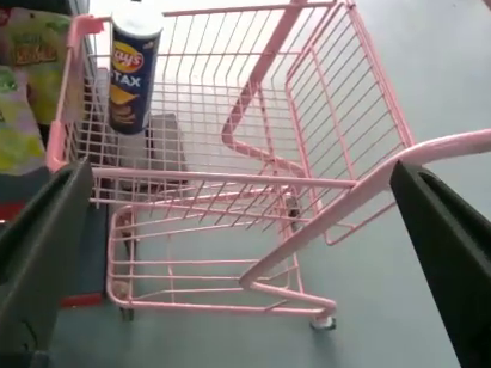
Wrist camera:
<question>Before the grasp: does the dark blue chip can @ (133, 68) fit within a 10 centimetres grip aperture? It may not be in the frame, in which case answer none.</question>
<answer>Yes.</answer>
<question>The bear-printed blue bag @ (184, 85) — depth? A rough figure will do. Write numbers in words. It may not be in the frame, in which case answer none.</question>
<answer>none</answer>
